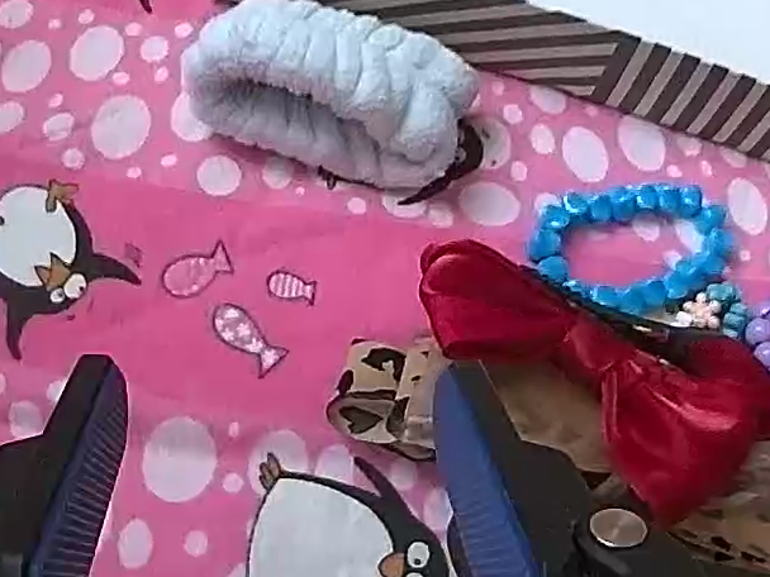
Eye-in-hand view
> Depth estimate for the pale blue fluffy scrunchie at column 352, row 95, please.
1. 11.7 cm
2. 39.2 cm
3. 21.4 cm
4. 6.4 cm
3.
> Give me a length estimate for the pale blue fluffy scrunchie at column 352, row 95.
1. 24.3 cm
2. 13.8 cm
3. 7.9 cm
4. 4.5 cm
3.
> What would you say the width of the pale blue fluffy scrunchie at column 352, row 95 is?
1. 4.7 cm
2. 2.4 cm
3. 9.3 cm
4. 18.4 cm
1.
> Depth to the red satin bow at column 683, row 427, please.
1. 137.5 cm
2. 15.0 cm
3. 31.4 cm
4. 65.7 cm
2.
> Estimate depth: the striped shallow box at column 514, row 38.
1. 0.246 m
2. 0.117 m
1.
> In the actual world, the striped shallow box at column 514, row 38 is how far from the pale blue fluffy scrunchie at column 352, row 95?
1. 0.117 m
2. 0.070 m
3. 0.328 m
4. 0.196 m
2.
